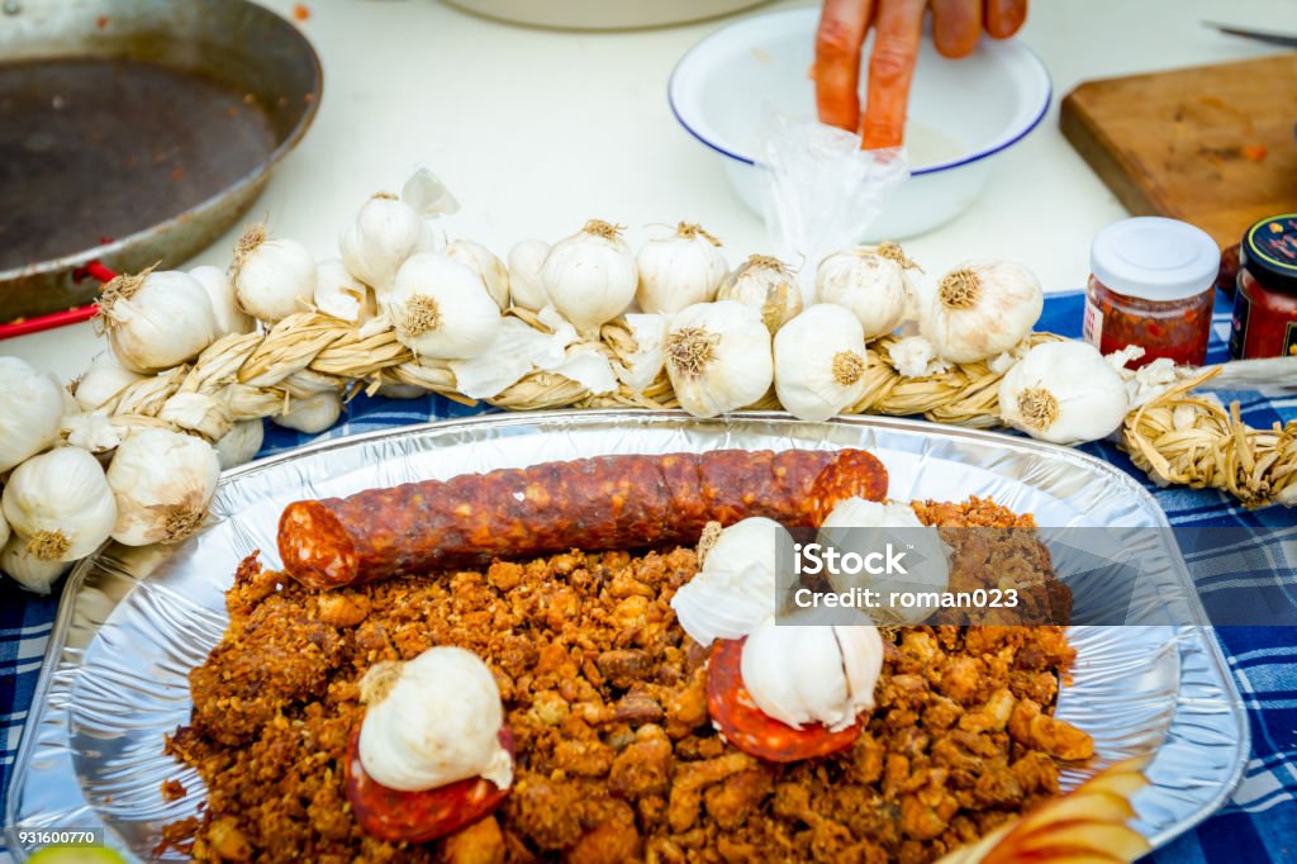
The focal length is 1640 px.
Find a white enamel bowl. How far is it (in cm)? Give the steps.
Location: (935, 128)
Edge pixels: (668, 88), (1029, 131)
Size in pixels = √((1029 − 668)² + (131 − 88)²) = 364 px
True size ≈ 19.5 cm
Depth = focal length × true size / size in pixels = 1640 × 19.5 / 364 = 87.9 cm
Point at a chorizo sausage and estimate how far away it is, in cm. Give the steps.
Location: (564, 507)
Edge pixels: (279, 544), (885, 471)
Size in pixels = √((885 − 279)² + (544 − 471)²) = 610 px
True size ≈ 24.0 cm
Depth = focal length × true size / size in pixels = 1640 × 24.0 / 610 = 64.5 cm
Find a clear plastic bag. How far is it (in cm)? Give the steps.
Location: (822, 191)
Edge pixels: (803, 299), (845, 131)
Size in pixels = √((845 − 803)² + (299 − 131)²) = 173 px
True size ≈ 8.1 cm
Depth = focal length × true size / size in pixels = 1640 × 8.1 / 173 = 76.8 cm
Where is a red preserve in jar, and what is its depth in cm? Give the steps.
Location: (1151, 289)
Edge pixels: (1149, 362), (1151, 217)
Size in pixels = √((1151 − 1149)² + (362 − 217)²) = 145 px
True size ≈ 6.2 cm
Depth = focal length × true size / size in pixels = 1640 × 6.2 / 145 = 70.1 cm
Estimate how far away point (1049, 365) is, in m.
0.676
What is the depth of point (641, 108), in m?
1.003
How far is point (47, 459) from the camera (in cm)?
64.4
